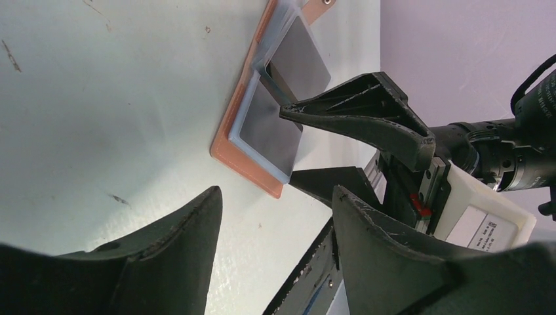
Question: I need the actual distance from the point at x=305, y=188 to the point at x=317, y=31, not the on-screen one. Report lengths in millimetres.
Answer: roughly 184 millimetres

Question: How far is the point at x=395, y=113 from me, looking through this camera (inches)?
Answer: roughly 7.4 inches

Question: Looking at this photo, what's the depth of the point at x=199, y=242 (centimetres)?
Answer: roughly 10.6 centimetres

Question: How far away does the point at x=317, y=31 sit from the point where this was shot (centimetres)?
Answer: roughly 32.3 centimetres

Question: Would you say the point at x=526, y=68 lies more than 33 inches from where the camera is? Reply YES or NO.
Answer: NO

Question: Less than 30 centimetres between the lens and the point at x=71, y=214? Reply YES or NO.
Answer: YES

